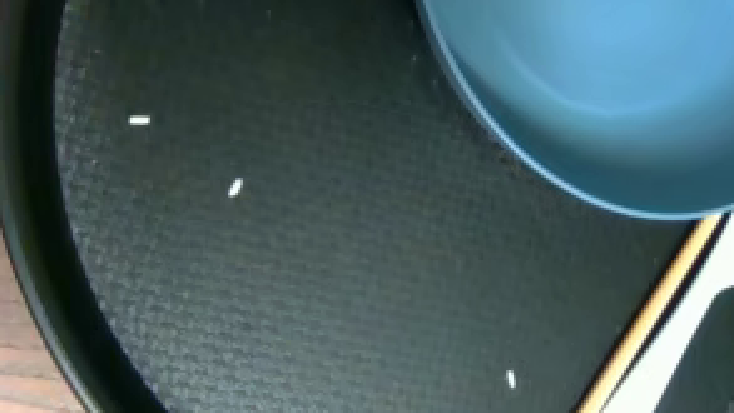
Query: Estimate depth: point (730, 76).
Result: About 330 mm
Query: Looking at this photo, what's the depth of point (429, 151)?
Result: About 305 mm
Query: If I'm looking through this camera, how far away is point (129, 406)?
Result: About 268 mm
